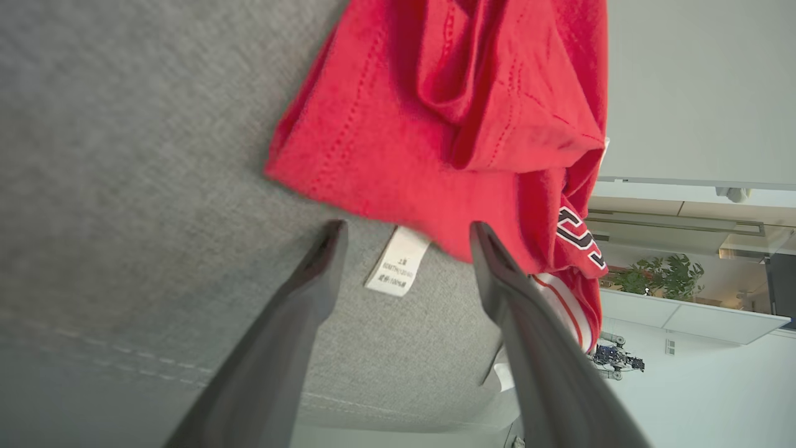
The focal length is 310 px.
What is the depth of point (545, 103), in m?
0.122
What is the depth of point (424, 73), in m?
0.090
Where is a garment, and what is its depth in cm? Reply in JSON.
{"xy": [440, 132], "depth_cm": 11.2}
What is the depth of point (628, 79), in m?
0.623
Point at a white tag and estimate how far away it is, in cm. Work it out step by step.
Location: (393, 274)
Edges: (383, 292), (417, 232)
Apparent size = √((417 - 383)² + (292 - 232)²) = 69 px
Physical size ≈ 2.8 cm
Depth = focal length · physical size / apparent size = 310 · 2.8 / 69 = 12.6 cm
